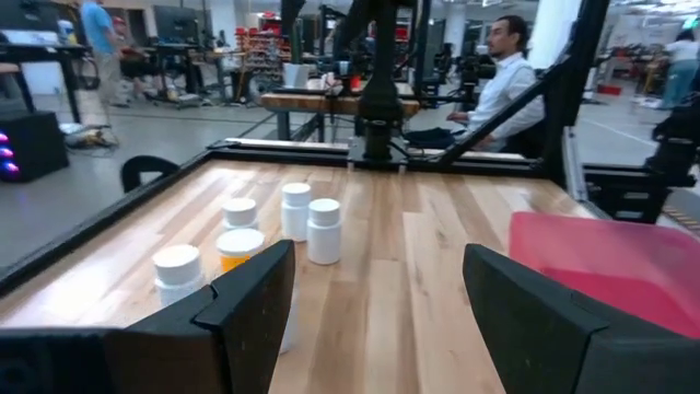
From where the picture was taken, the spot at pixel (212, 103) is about 4.97 m away.
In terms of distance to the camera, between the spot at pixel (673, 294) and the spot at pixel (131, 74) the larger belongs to the spot at pixel (131, 74).
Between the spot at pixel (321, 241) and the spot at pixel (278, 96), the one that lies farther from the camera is the spot at pixel (278, 96).
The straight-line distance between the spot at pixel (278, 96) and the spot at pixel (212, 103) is 3.68 m.
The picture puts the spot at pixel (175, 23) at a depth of 4.33 m.
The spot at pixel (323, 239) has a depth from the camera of 0.42 m.
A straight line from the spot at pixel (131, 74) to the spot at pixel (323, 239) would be 4.95 m long.
